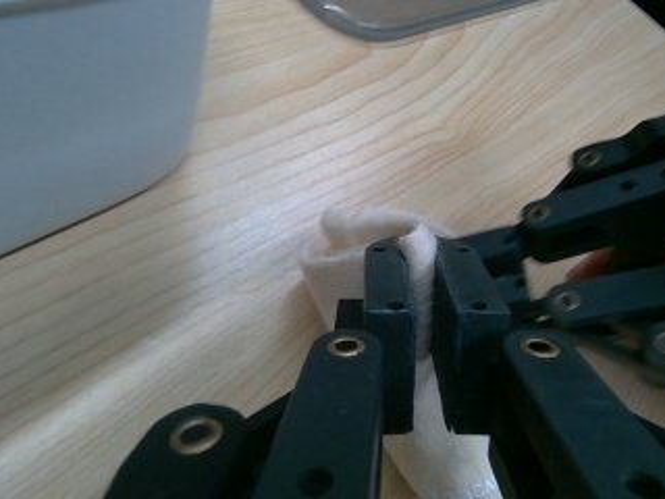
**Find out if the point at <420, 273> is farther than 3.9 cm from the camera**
yes

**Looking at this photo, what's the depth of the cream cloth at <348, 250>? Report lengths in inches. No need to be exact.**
4 in

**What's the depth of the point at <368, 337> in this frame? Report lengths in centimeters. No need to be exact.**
7 cm

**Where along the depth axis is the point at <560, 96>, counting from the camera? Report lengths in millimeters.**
270 mm

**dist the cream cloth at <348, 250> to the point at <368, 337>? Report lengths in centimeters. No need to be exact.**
4 cm

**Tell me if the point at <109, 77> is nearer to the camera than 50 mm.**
no

